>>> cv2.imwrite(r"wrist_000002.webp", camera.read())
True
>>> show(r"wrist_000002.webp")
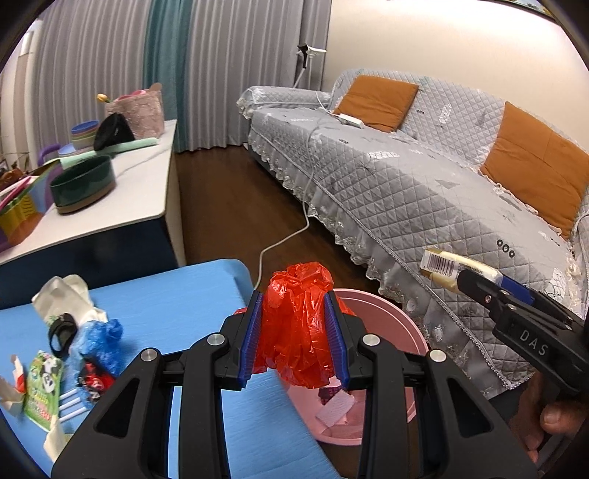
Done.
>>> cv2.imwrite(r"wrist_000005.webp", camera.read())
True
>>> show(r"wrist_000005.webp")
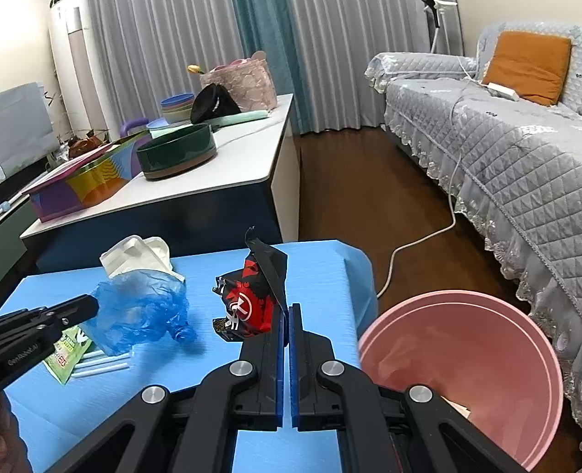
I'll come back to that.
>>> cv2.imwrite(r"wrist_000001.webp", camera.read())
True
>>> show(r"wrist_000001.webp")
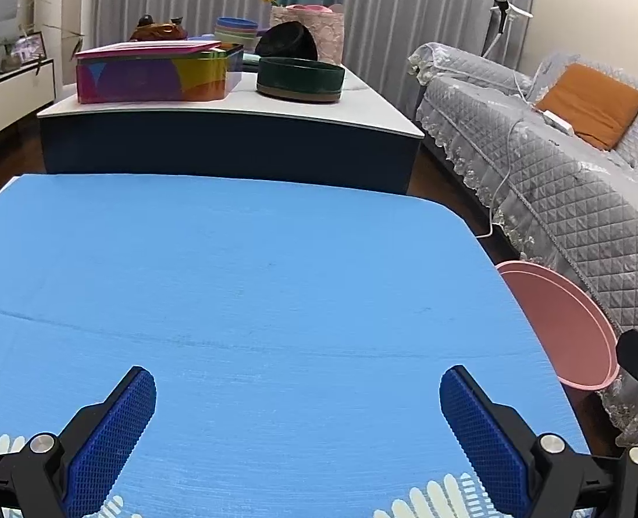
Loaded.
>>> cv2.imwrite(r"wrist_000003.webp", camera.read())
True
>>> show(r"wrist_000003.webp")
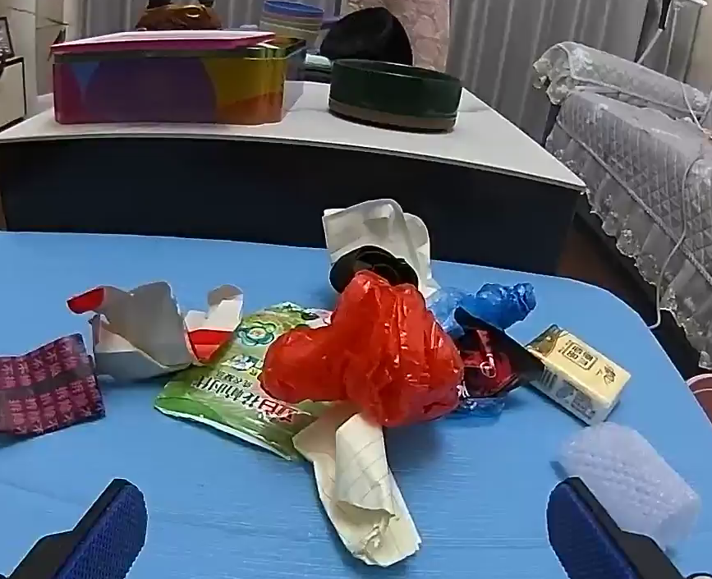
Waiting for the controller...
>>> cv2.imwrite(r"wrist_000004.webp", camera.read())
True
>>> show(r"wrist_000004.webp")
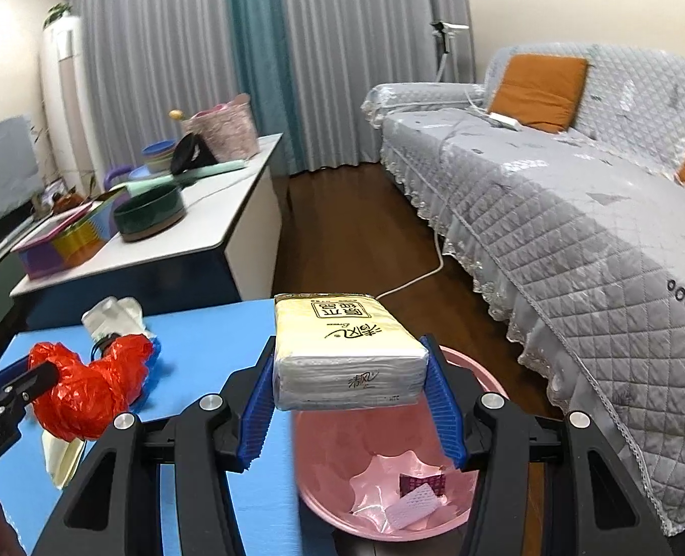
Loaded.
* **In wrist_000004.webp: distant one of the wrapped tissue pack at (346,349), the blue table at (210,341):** blue table
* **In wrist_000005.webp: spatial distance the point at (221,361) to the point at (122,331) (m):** 0.098
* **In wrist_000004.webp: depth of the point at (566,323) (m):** 0.418
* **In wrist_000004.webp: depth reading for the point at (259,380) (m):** 0.091
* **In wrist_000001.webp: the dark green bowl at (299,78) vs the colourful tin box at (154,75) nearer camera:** colourful tin box
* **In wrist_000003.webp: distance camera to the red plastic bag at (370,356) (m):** 0.227
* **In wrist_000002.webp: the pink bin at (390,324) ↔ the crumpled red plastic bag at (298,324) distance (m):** 0.307
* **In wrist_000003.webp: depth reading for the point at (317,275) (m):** 0.426
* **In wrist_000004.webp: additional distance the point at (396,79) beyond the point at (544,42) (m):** 0.903
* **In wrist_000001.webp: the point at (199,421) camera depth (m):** 0.211
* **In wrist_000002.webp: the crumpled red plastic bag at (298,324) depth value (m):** 0.106
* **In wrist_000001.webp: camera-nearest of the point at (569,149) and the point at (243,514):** point at (243,514)
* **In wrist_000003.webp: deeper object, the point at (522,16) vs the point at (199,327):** point at (522,16)
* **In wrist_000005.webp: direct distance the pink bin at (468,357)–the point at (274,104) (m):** 0.878
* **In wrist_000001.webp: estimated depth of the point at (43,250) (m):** 0.305
